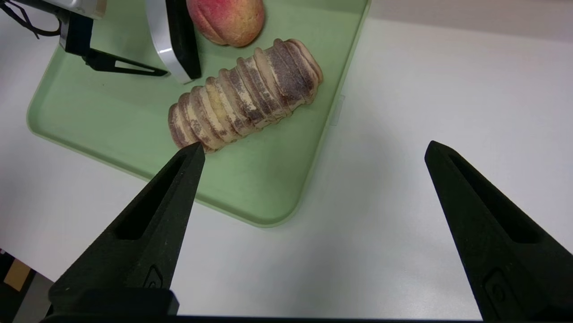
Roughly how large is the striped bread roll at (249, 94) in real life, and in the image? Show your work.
Real size ~ 14.8 cm
Opposite edges: (173, 139), (313, 58)
Size in pixels = sqrt((313 - 173)**2 + (139 - 58)**2) = 162 px
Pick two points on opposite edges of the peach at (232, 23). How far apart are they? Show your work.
Real size ~ 6.6 cm
Opposite edges: (194, 23), (262, 23)
Size in pixels = 262 - 194 = 68 px
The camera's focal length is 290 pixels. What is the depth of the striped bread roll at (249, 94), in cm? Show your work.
Distance = focal length * real size / size in pixels = 290 * 14.8 / 162 = 26.5 cm
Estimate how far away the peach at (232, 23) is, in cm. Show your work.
Distance = focal length * real size / size in pixels = 290 * 6.6 / 68 = 28.1 cm
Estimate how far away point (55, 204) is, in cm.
33.9
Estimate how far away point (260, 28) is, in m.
0.30
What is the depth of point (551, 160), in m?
0.22
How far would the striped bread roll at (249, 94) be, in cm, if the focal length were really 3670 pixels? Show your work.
Distance = focal length * real size / size in pixels = 3670 * 14.8 / 162 = 335.3 cm
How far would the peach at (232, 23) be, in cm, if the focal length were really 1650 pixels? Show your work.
Distance = focal length * real size / size in pixels = 1650 * 6.6 / 68 = 160.1 cm
